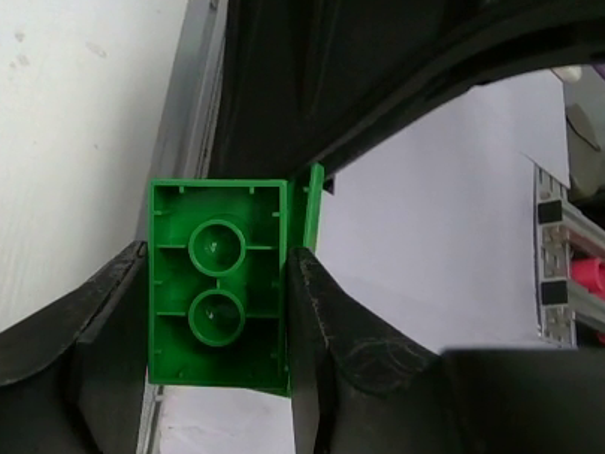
**Question:** Given 100 cm, is the spot at pixel (x=604, y=176) nearer the camera than that?
**Answer:** No.

**Question:** how far past the spot at pixel (x=329, y=383) is the spot at pixel (x=82, y=250), depth-wise
[cm]
**Answer:** ~28.0 cm.

**Question:** nearer the camera? the spot at pixel (x=496, y=20) or the spot at pixel (x=84, y=39)
**Answer:** The spot at pixel (x=496, y=20).

**Question:** Work out which of the spot at pixel (x=560, y=36) and the spot at pixel (x=120, y=196) is closer to the camera.
**Answer:** The spot at pixel (x=560, y=36).

